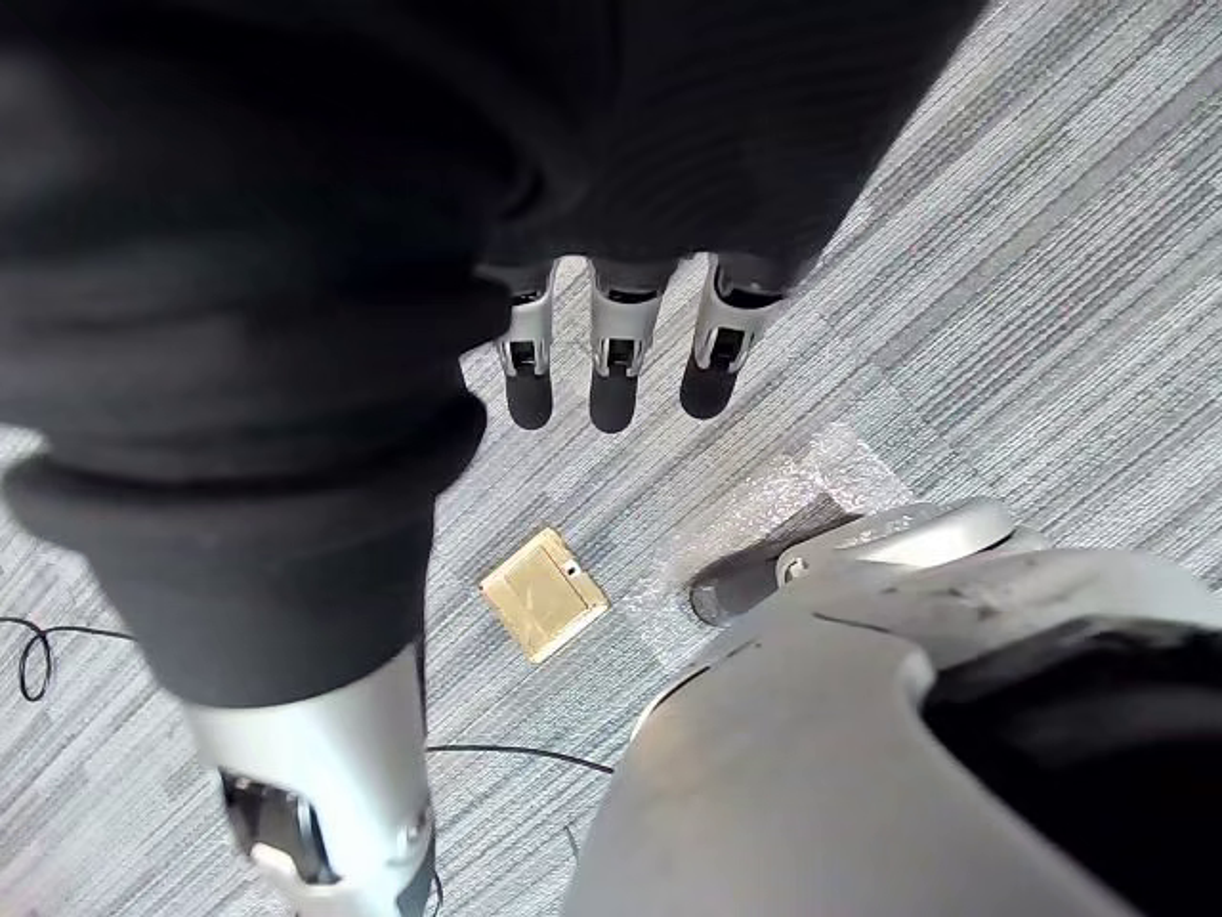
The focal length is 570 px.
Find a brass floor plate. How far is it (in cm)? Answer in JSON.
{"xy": [543, 593], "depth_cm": 62.0}
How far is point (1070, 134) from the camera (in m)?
0.520
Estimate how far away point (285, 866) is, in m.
0.077
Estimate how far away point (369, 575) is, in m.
0.061
